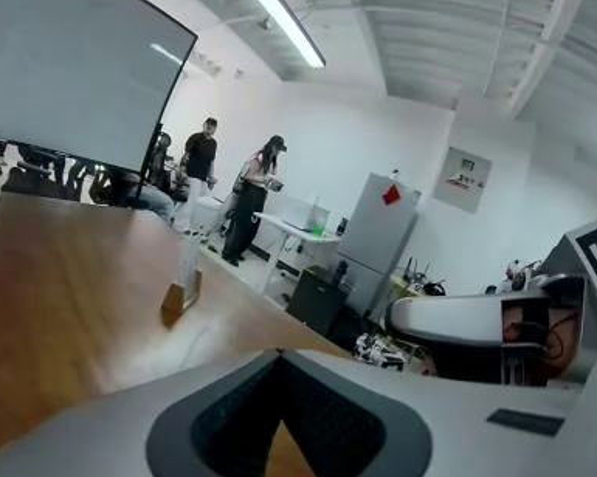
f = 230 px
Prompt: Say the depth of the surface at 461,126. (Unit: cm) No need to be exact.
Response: The distance from the camera to the surface at 461,126 is 223 cm.

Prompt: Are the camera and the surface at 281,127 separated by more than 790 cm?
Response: No.

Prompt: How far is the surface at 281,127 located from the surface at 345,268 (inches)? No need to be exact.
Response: Between the surface at 281,127 and the surface at 345,268, the distance is 99 in.

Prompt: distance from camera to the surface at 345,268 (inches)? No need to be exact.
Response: The surface at 345,268 is at a depth of 80 in.

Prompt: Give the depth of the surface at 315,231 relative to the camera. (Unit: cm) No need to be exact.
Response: From the viewpoint of this photo, the surface at 315,231 is 219 cm away.

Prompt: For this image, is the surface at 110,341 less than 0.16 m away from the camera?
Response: No.

